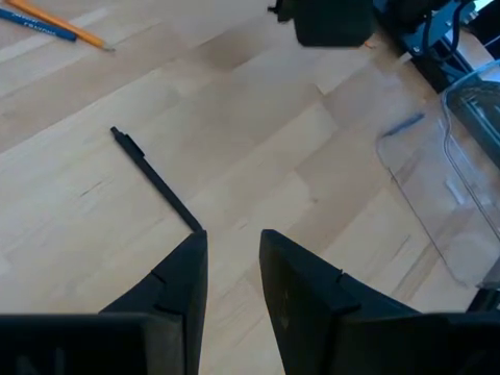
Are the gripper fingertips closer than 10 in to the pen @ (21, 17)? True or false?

false

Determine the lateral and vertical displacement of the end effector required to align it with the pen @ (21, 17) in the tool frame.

7.8 in left and 4.2 in up

